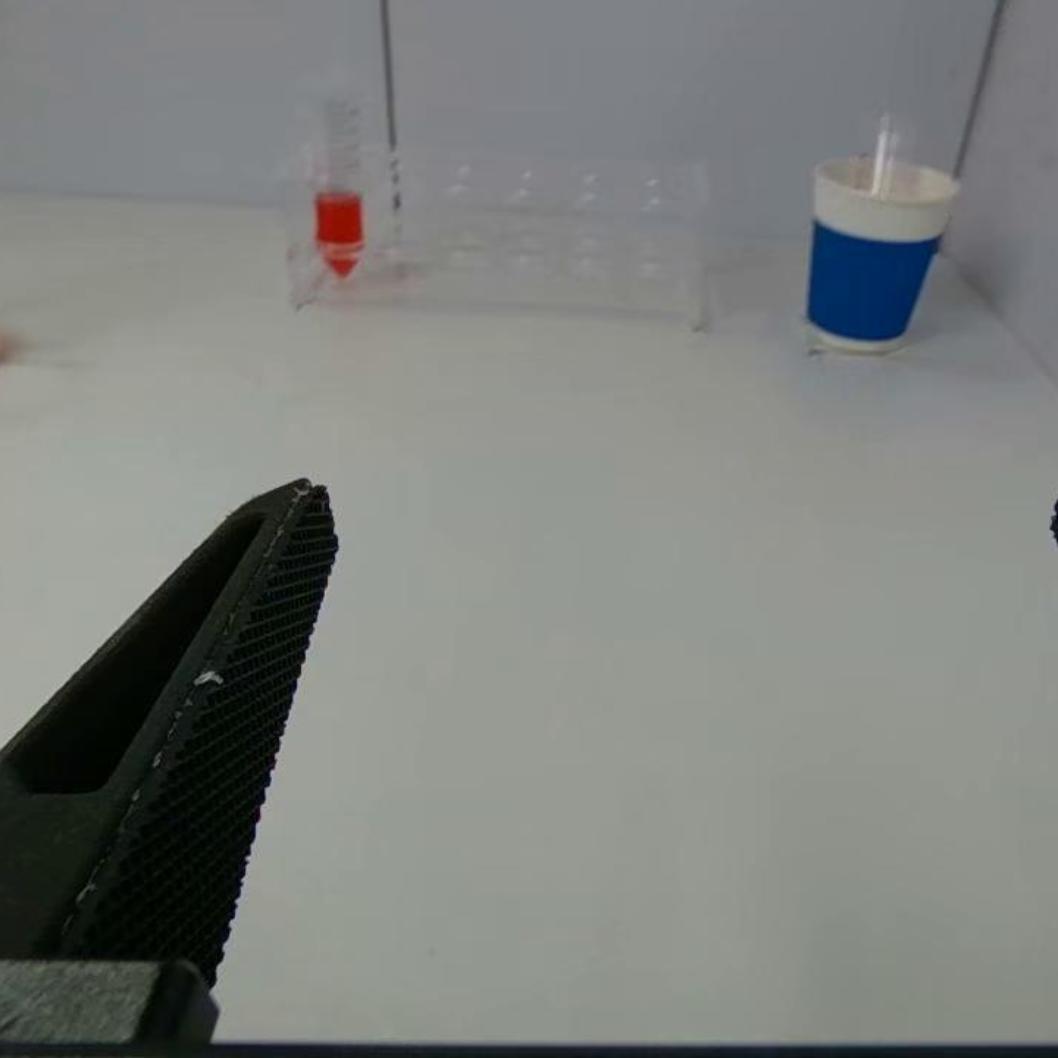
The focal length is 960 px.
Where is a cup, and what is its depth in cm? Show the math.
Position in the image: (879, 225)
Opposite edges: (875, 352), (886, 173)
Span in pixels = sqrt((886 - 875)^2 + (352 - 173)^2) = 179 px
Physical span ≈ 10.1 cm
Distance = focal length * physical span / span in pixels = 960 * 10.1 / 179 = 54.2 cm
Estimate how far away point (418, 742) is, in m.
0.290
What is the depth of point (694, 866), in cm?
26.1
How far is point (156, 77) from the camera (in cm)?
63.6
